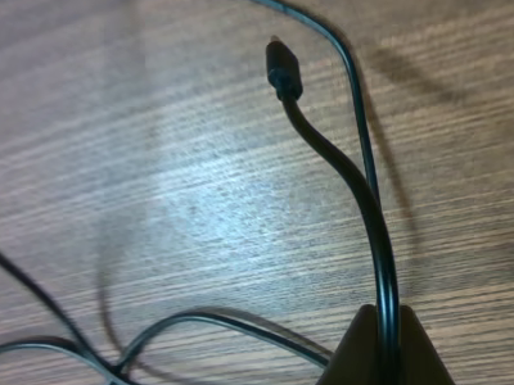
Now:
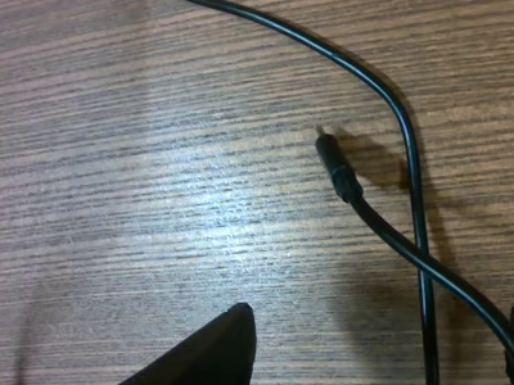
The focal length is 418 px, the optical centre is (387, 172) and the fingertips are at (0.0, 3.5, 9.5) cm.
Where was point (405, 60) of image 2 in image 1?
[341, 7]
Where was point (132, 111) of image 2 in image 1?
[134, 78]
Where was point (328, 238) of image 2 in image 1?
[299, 153]
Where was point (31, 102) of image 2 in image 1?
[52, 81]
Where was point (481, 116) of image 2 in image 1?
[402, 43]
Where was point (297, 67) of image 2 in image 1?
[258, 25]
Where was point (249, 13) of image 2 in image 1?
out of view
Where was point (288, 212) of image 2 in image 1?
[266, 138]
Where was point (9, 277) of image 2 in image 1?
[59, 223]
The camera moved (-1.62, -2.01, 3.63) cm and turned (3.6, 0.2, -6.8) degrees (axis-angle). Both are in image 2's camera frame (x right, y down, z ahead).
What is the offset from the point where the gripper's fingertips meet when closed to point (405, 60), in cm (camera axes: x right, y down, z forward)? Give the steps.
Match in image 1: (341, 7)
Lens distortion: small
Without the rotation = (341, 7) rotated by (-3.6, -0.2, 6.8) degrees = (358, 32)
Shift in x = 358 - 405 = -47 px
Pixels from centre = 358 - 387 = -29 px
Depth = (focal length * move right - pixels from centre * move ahead) / shift = (418 * (-1.62) - (-29) * 3.63) / (-47) = (-677.16 - (-105.27)) / (-47) = -571.89 / (-47) = 12.2 cm
Right of the camera = (x - centre x) * depth / focal length = (405 - 387) * 12.2 / 418 = 0.5 cm
Down from the camera = (y - centre y) * depth / focal length = (60 - 172) * 12.2 / 418 = -3.3 cm
From the fingertips = (right, down, depth) - fingertips = (0.5, -3.3, 12.2) - (0.0, 3.5, 9.5) = (0.5, -6.8, 2.7) cm
Between the fingers? no
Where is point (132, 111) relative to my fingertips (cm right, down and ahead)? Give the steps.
Match in image 1: (134, 78)
Lens distortion: small
Without the rotation = (134, 78) rotated by (-3.6, -0.2, 6.8) degrees = (147, 76)
Shift in y = 76 - 111 = -35 px
Pixels from centre = 76 - 172 = -96 px
Depth = (focal length * move down - pixels from centre * move ahead) / shift = (418 * (-2.01) - (-96) * 3.63) / (-35) = (-840.18 - (-348.48)) / (-35) = -491.7 / (-35) = 14.0 cm
Right of the camera = (x - centre x) * depth / focal length = (132 - 387) * 14.0 / 418 = -8.5 cm
Down from the camera = (y - centre y) * depth / focal length = (111 - 172) * 14.0 / 418 = -2.0 cm
From the fingertips = (right, down, depth) - fingertips = (-8.5, -2.0, 14.0) - (0.0, 3.5, 9.5) = (-8.5, -5.5, 4.5) cm
Between the fingers? no
